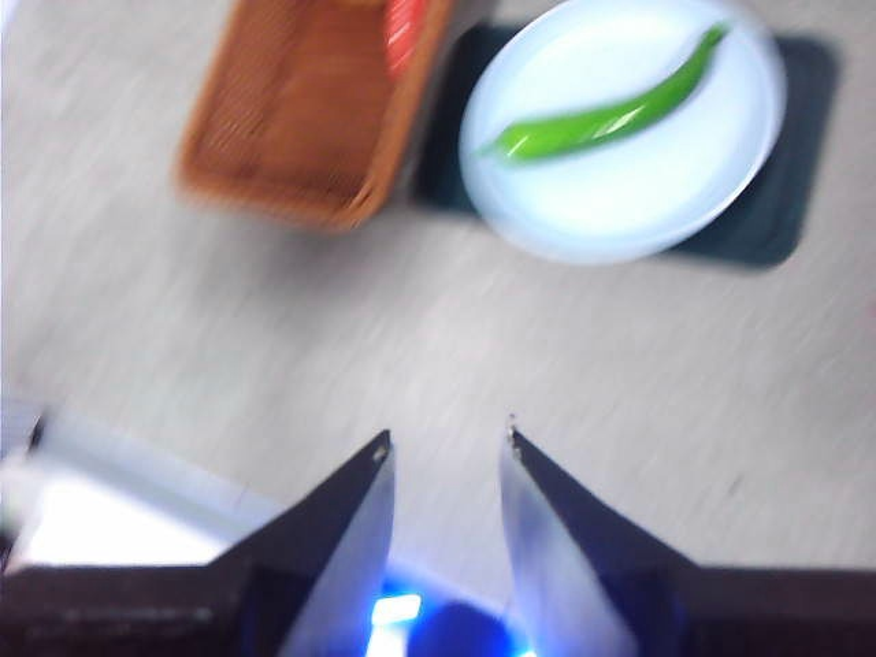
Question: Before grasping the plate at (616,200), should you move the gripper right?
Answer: yep

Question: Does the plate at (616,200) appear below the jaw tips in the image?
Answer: Nope.

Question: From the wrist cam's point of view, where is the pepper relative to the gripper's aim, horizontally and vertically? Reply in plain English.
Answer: Slide 0.105 m right and 0.054 m up.

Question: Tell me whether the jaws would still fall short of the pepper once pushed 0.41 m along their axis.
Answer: nope

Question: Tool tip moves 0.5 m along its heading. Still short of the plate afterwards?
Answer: nope

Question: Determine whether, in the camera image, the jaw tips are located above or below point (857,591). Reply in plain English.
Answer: The jaw tips appear above point (857,591) in the camera image.

